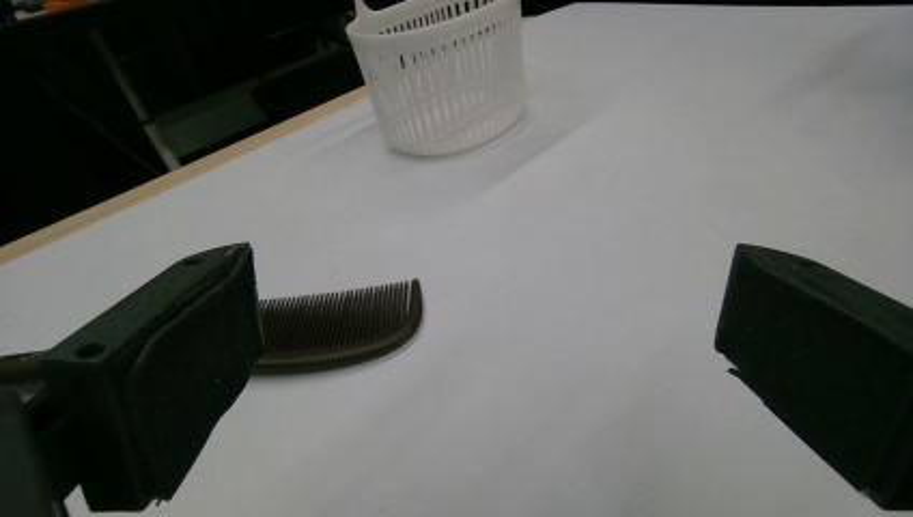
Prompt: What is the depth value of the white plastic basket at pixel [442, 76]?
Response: 31.5 centimetres.

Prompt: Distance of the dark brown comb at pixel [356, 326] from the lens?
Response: 22.7 centimetres.

